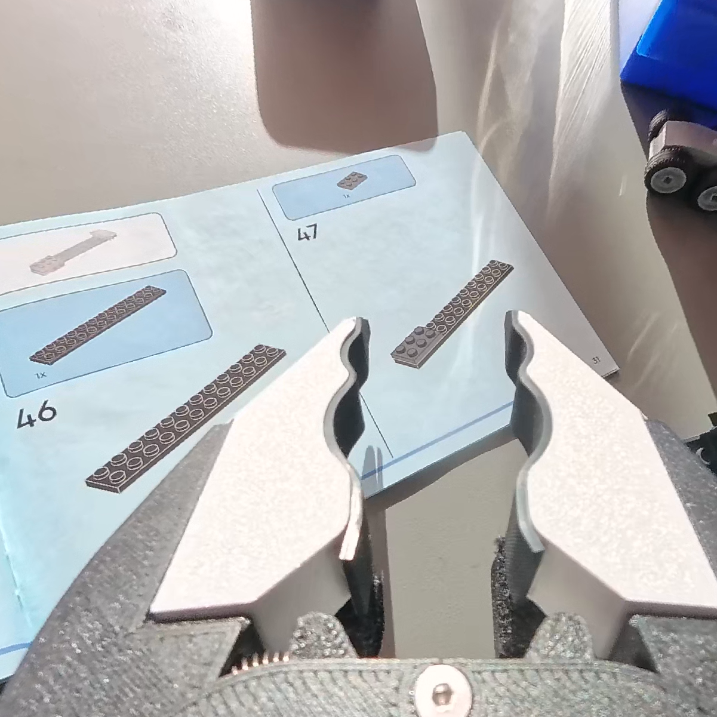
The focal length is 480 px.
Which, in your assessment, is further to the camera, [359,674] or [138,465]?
[138,465]

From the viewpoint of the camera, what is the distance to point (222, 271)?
0.179 meters

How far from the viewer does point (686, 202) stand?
0.684ft

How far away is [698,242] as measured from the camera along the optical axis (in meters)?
0.200

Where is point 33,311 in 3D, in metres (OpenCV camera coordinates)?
(-0.095, -0.013, 0.166)

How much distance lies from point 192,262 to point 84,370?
0.158 ft

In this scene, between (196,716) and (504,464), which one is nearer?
(196,716)

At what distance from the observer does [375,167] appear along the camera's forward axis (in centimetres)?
20.3

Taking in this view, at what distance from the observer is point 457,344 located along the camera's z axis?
17.3 cm

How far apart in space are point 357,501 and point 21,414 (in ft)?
0.391

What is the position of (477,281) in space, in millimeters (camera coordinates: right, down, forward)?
(48, -30, 184)

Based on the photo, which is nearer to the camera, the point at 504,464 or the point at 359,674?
the point at 359,674

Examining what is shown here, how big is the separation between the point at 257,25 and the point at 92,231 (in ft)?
0.409

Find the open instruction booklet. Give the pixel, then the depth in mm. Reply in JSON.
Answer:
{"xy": [128, 334], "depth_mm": 166}

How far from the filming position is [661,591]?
5.7 cm

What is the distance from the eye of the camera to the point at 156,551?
7.5 centimetres

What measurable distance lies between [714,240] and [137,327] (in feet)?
0.792

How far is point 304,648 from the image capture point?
0.059 metres
